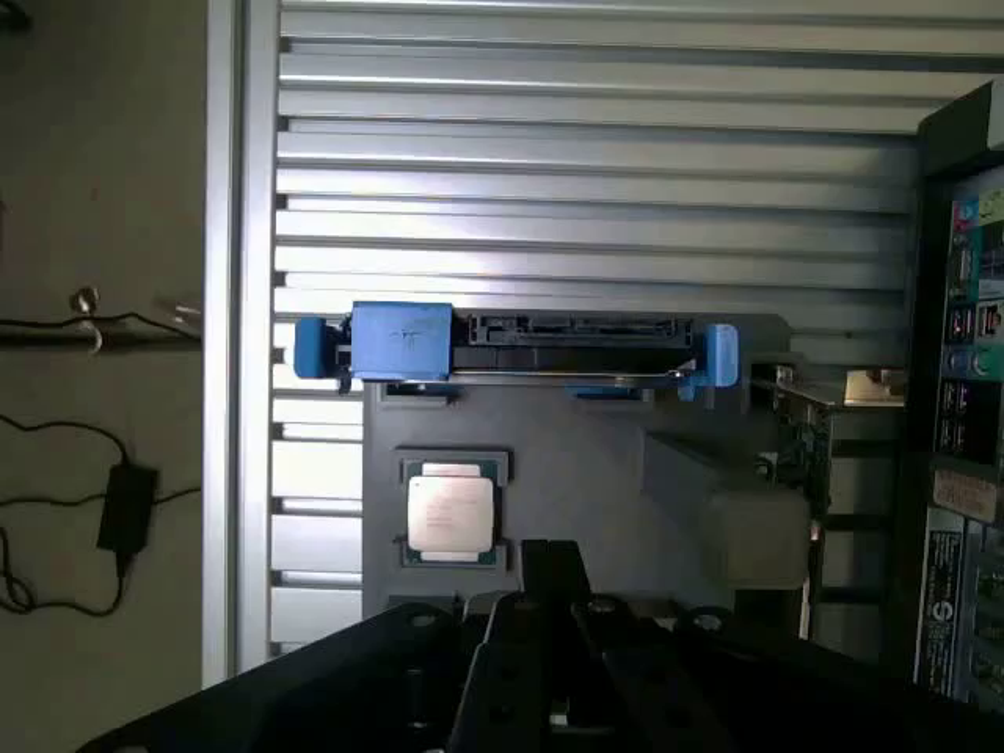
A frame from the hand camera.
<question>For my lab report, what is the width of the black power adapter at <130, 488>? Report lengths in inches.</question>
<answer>3.7 inches</answer>
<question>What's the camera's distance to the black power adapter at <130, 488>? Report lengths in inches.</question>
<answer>46.8 inches</answer>
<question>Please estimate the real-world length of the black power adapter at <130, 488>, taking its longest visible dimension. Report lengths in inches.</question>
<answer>8.8 inches</answer>
